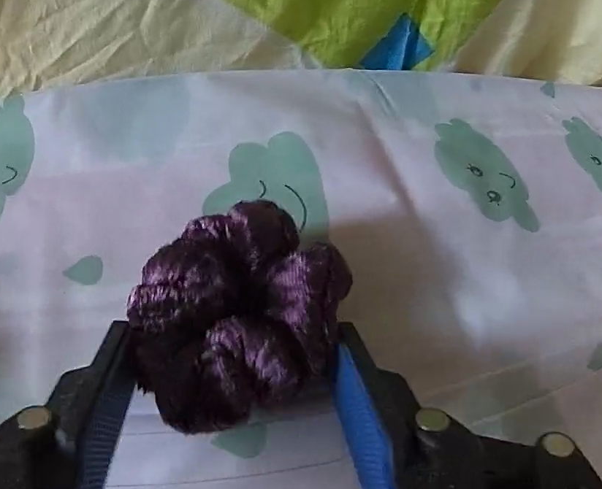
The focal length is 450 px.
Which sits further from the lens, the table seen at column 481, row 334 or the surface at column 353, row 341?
The table seen at column 481, row 334 is farther.
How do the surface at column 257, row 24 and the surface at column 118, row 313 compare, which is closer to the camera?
The surface at column 118, row 313 sits closer.
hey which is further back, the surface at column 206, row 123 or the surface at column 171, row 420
The surface at column 206, row 123 lies farther out.
